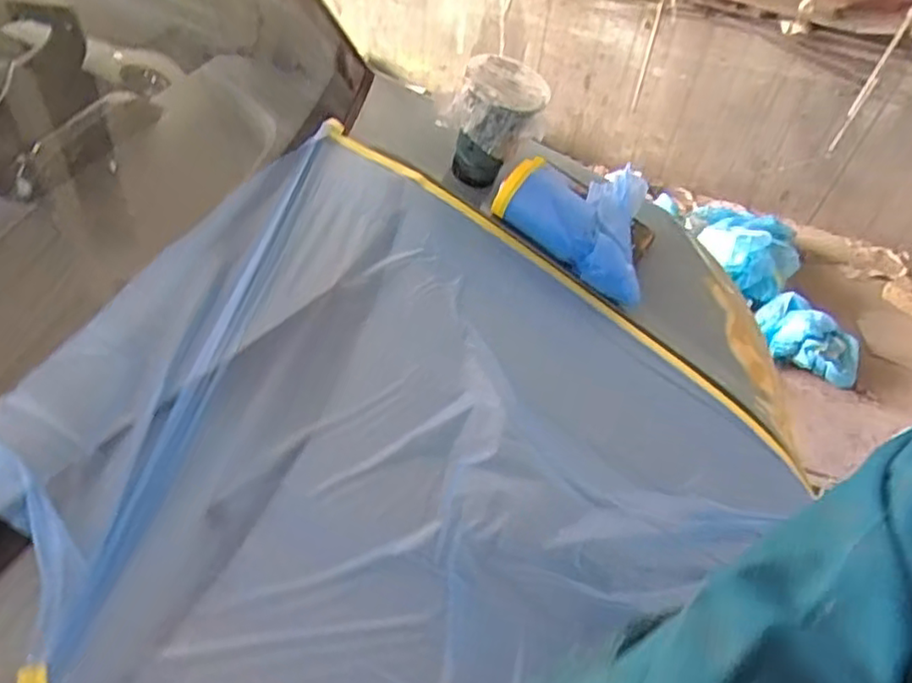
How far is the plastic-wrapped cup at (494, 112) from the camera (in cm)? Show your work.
Edges: (485, 53), (485, 188)
True size: about 14.3 cm
Size in the image = 188 - 53 = 135 px
Focal length: about 680 px
Distance = focal length * true size / size in the image = 680 * 14.3 / 135 = 72.0 cm
